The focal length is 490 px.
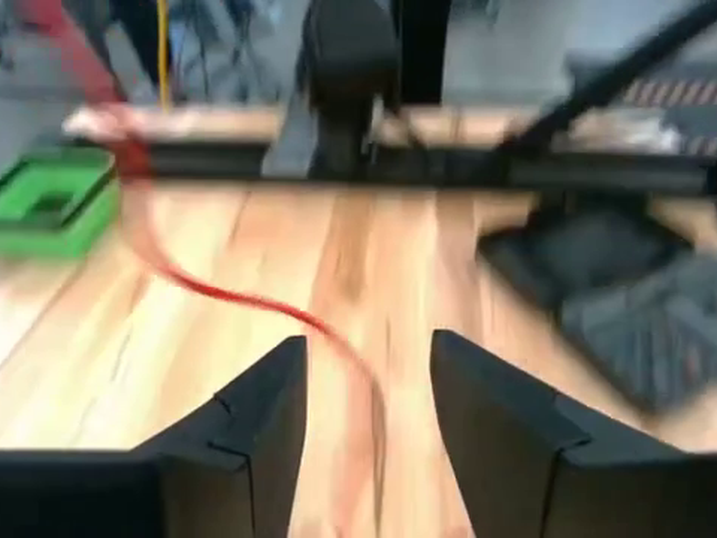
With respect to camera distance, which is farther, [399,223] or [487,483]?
[399,223]

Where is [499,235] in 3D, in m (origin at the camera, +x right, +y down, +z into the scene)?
(0.119, -0.028, 0.421)

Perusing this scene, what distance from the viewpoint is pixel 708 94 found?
2.268m

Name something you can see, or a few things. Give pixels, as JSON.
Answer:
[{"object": "cord strand", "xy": [226, 292]}]

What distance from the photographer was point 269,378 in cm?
7.9

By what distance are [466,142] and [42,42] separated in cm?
370.5

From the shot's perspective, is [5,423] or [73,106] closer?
[5,423]

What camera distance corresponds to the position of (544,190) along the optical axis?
0.474 metres

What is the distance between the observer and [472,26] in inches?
121.68

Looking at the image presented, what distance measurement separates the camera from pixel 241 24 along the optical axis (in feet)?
6.503

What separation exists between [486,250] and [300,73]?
0.739 feet

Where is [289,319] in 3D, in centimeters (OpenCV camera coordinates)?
(-5.4, 3.9, 37.3)

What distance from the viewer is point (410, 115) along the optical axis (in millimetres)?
615

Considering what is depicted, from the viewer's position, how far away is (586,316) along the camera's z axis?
347 mm

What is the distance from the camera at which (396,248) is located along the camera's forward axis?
17.00 inches

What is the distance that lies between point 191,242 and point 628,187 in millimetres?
411

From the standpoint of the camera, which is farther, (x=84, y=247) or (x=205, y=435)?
(x=84, y=247)

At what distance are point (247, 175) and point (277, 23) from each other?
1.781m
